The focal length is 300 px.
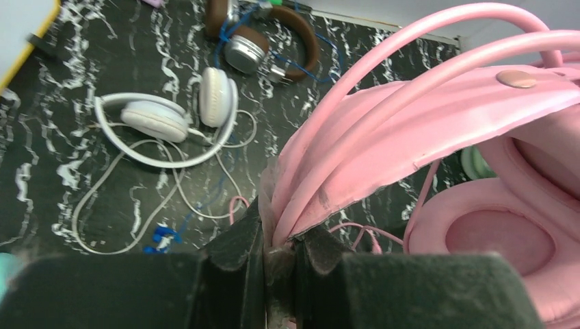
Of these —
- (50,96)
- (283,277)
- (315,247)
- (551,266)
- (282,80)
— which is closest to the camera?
(315,247)

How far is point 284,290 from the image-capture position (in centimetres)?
10.5

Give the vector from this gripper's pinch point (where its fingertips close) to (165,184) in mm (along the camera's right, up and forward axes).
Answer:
(-184, -8, 314)

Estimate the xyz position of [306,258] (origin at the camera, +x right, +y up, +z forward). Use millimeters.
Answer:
(5, -23, 75)

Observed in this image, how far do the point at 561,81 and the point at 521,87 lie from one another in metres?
0.014

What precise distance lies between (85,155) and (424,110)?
1.563 feet

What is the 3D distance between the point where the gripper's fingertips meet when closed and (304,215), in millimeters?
49

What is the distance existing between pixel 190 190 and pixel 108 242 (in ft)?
0.444

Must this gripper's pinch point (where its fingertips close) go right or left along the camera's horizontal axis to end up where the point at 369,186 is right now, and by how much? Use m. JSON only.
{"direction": "right", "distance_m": 0.029}

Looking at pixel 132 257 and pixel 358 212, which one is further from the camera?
pixel 358 212

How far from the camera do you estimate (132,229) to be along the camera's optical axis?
43.5cm

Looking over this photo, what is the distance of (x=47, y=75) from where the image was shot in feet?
1.422

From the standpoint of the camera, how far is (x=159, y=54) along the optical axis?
0.499 m

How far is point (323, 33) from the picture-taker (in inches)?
24.96

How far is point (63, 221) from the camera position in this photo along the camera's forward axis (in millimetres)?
407

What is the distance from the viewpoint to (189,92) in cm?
50.5

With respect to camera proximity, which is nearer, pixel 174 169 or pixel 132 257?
pixel 132 257

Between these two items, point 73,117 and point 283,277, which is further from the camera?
point 73,117

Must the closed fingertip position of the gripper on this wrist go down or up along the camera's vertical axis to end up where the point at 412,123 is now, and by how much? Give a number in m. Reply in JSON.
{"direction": "up", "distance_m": 0.032}

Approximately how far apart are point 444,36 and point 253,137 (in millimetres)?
627

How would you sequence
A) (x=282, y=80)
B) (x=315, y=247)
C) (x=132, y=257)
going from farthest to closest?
(x=282, y=80) > (x=315, y=247) > (x=132, y=257)

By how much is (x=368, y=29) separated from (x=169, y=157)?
53.1cm

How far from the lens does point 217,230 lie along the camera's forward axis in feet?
1.570

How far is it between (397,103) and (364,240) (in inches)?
20.40

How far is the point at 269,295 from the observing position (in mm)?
105

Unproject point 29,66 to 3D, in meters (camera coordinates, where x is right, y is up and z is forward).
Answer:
(-0.374, 0.147, 0.427)

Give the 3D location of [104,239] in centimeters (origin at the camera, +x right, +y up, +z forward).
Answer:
(-25.8, -10.3, 42.0)
